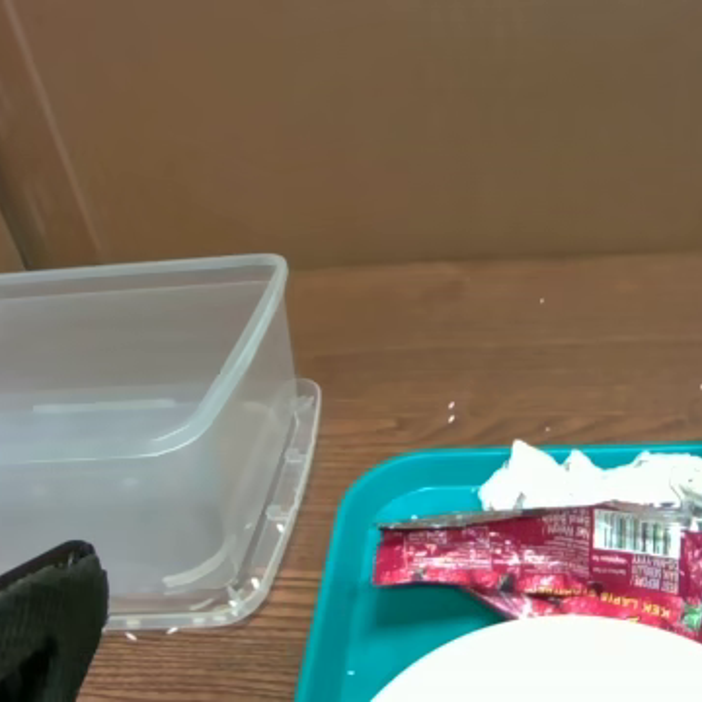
Operator: How far does the hand have to reach forward to get level with the teal tray located at 379,626? Round it.
Robot: Around 0.13 m forward.
Operator: From the wrist cam's point of view, where is the teal tray located at 379,626 relative to the gripper's aim, horizontally and vertically? Round it.
Robot: Move 0.01 m to the left and 0.16 m down.
